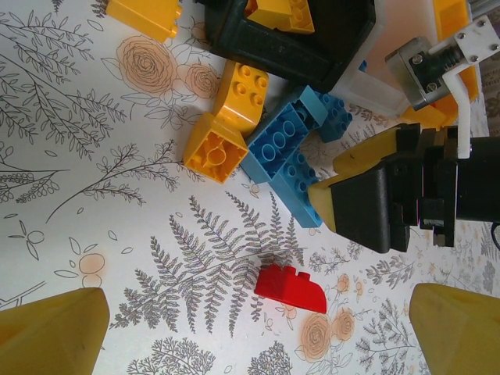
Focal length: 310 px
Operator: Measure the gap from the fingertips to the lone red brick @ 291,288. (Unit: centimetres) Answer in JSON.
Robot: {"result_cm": 12.6}
